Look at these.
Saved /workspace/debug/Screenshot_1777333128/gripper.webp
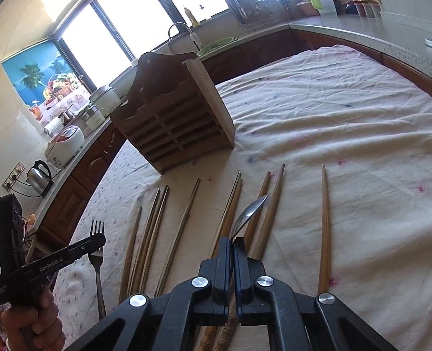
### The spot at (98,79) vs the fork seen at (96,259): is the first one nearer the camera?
No

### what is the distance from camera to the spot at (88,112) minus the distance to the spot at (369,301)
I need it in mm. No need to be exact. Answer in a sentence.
The spot at (88,112) is 1333 mm farther back.

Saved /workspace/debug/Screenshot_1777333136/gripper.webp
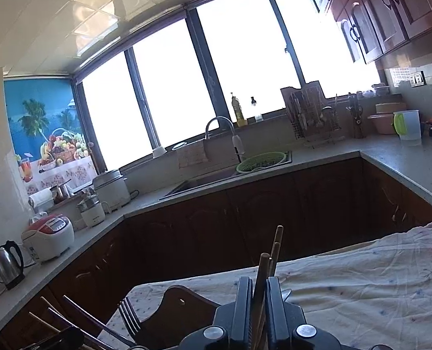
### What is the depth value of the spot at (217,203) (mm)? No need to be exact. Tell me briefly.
Around 1316 mm.

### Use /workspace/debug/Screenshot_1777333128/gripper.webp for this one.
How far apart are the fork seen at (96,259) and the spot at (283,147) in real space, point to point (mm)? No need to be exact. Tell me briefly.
276 mm

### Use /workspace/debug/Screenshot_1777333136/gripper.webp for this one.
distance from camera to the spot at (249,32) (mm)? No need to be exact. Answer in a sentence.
It's roughly 1745 mm from the lens.

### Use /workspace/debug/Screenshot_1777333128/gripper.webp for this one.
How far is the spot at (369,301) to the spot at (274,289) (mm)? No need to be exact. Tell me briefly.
85 mm

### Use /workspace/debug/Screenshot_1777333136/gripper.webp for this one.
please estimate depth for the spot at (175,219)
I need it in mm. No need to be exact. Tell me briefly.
Close to 1408 mm.

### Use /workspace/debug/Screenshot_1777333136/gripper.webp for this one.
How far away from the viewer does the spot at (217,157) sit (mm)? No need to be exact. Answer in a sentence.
It's roughly 1809 mm from the lens.

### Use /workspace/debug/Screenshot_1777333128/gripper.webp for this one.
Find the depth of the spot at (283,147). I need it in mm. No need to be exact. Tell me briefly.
Somewhere near 229 mm.

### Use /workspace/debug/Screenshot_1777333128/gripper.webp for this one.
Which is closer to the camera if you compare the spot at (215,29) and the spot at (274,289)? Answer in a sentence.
It's the spot at (274,289).

